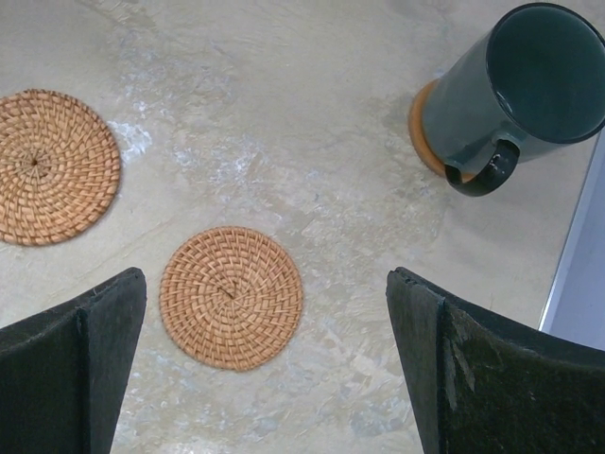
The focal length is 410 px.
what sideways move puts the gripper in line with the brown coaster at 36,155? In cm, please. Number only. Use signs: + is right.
-15.6
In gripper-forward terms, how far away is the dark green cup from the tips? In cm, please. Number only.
19.4
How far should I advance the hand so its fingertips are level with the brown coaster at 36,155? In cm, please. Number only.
13.1
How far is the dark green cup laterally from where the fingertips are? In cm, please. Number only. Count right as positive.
19.6
